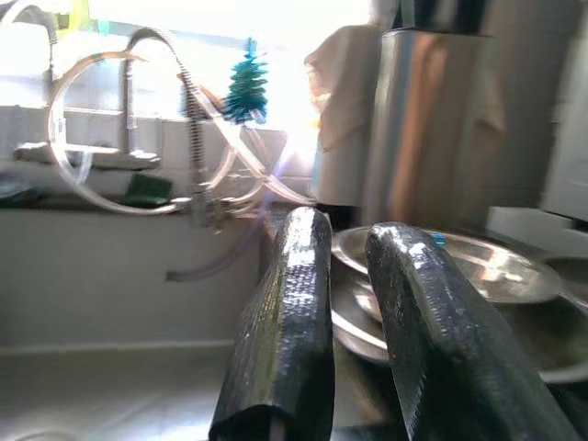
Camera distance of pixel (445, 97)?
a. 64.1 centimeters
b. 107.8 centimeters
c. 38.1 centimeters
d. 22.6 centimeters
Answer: c
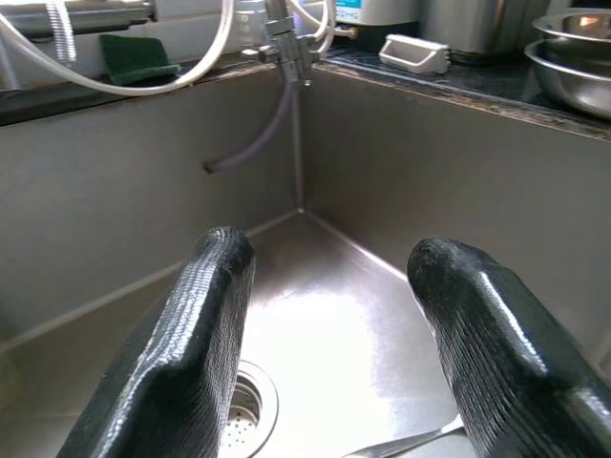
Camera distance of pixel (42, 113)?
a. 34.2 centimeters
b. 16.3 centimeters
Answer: a
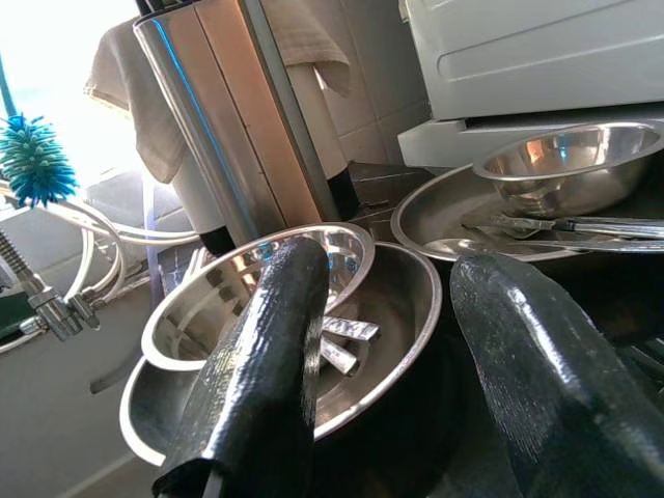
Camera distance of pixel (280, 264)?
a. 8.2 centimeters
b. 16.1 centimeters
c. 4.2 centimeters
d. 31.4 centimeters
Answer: a
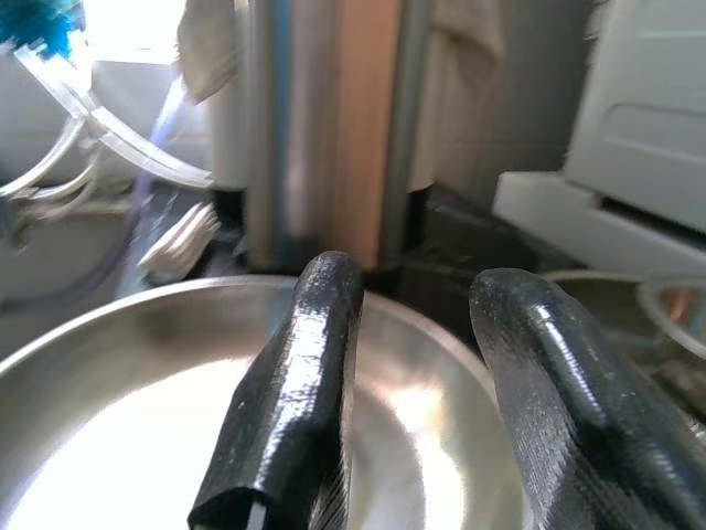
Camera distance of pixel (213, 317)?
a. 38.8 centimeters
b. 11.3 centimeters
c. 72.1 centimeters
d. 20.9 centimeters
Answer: d
